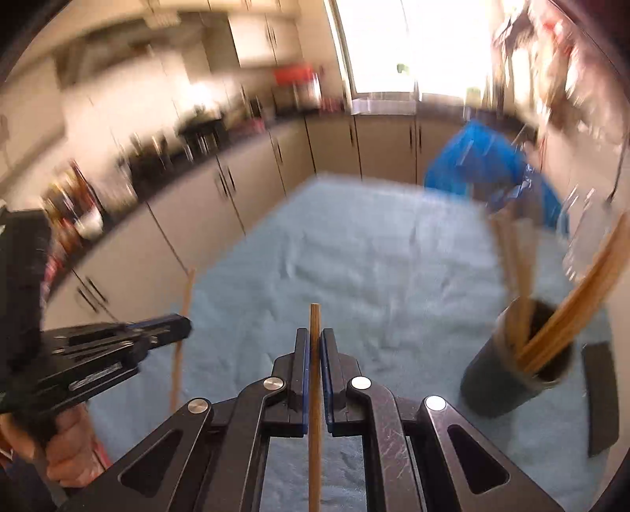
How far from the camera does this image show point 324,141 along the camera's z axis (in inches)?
56.71

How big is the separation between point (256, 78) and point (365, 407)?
222.8cm

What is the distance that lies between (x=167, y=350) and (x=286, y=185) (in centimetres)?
133.0

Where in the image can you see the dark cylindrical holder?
[512, 378]

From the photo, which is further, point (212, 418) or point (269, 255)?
point (269, 255)

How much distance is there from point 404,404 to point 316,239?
34.7cm

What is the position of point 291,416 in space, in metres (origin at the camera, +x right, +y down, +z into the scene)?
(-0.006, 0.045, 0.066)

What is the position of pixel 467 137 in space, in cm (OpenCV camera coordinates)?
(44.2, -38.1, 49.5)

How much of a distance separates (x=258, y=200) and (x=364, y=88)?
4.493ft

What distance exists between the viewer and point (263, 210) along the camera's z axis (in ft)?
4.39

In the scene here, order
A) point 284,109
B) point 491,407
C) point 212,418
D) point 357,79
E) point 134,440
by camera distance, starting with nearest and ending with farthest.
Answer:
1. point 212,418
2. point 491,407
3. point 134,440
4. point 284,109
5. point 357,79

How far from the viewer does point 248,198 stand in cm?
120.8

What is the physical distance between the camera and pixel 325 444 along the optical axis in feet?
0.59

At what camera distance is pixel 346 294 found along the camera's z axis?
305 mm

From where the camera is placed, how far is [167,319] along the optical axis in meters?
0.16

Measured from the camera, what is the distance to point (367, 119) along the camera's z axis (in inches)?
46.53

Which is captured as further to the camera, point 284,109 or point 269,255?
point 284,109

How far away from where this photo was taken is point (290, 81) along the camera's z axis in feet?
4.68
